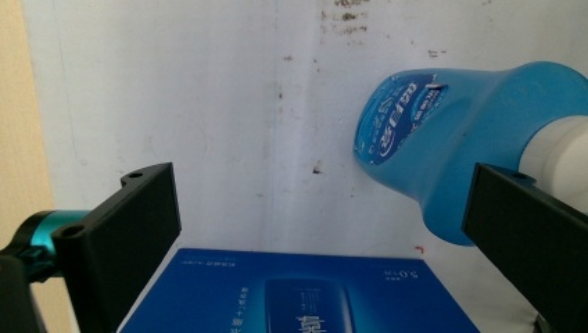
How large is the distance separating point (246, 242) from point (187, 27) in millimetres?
202

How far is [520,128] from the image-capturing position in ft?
0.347

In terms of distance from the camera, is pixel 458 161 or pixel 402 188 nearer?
pixel 458 161

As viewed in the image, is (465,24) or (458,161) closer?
(458,161)

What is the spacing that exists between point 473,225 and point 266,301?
17.7cm

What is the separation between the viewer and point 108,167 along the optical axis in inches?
10.89

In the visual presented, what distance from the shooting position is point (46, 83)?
10.19 inches

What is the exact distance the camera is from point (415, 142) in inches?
6.28

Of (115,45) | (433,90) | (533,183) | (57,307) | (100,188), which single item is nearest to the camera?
(533,183)

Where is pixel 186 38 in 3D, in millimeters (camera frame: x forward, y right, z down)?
(253, -91, -109)

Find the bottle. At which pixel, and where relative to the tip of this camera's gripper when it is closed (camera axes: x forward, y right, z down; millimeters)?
(458,139), offset (9, 57, -19)

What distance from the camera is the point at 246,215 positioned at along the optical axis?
292 millimetres

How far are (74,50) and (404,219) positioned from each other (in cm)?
33.6

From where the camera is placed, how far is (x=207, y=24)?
0.824ft

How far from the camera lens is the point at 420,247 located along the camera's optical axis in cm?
30.8

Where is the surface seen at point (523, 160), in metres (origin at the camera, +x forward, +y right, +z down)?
(0.092, 0.071, -0.002)

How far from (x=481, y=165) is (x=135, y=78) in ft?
0.881

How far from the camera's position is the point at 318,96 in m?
0.268
